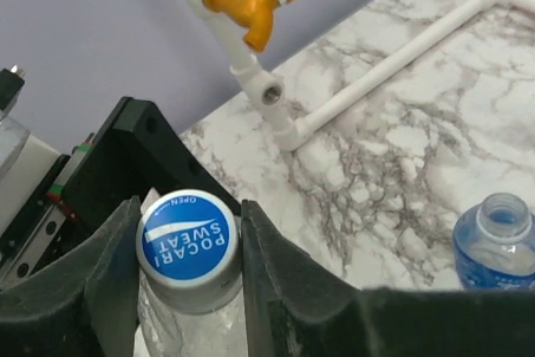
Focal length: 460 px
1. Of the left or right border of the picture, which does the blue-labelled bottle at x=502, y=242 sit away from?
left
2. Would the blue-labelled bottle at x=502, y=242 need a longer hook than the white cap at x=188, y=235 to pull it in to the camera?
yes
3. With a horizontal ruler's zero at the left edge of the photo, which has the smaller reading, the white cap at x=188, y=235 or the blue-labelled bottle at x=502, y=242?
the white cap
